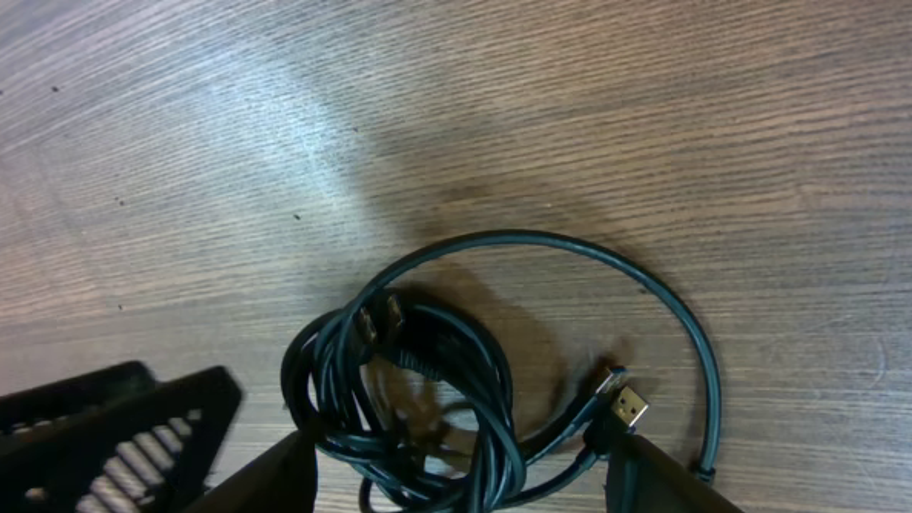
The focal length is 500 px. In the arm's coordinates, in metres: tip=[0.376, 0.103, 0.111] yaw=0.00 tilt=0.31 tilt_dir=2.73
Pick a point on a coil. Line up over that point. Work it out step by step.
Coil: pixel (422, 392)
Going straight down, the gripper lands at: (554, 275)
Gap right in the picture ≈ -0.061 m
Gap up in the picture ≈ -0.066 m
Picture right, in the arm's axes = (cos(yaw), sin(yaw)) = (cos(0.00), sin(0.00)) = (1.000, 0.000)
Picture up, in the arm's axes = (-sin(yaw), cos(yaw)) = (0.000, 1.000)
Move = gap right × picture right + gap up × picture up = -0.061 × (1.000, 0.000) + (-0.066) × (0.000, 1.000) = (-0.061, -0.066) m
Goal = tip + move = (0.376, 0.103) + (-0.061, -0.066) = (0.315, 0.037) m
Distance to move = √((-0.061)² + (-0.066)²) = 0.090 m
Lined up already (within 0.02 m)? 0.090 ≥ 0.02, so no
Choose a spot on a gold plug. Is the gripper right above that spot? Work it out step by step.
Gold plug: pixel (630, 407)
Going straight down, the gripper lands at: (554, 275)
Gap right in the picture ≈ 0.035 m
Gap up in the picture ≈ -0.052 m
Picture right, in the arm's axes = (cos(yaw), sin(yaw)) = (cos(0.00), sin(0.00)) = (1.000, 0.000)
Picture up, in the arm's axes = (-sin(yaw), cos(yaw)) = (0.000, 1.000)
Move = gap right × picture right + gap up × picture up = 0.035 × (1.000, 0.000) + (-0.052) × (0.000, 1.000) = (0.035, -0.052) m
Goal = tip + move = (0.376, 0.103) + (0.035, -0.052) = (0.411, 0.051) m
Distance to move = √(0.035² + (-0.052)²) = 0.063 m
Lined up (within 0.02 m)? 0.063 ≥ 0.02, so no
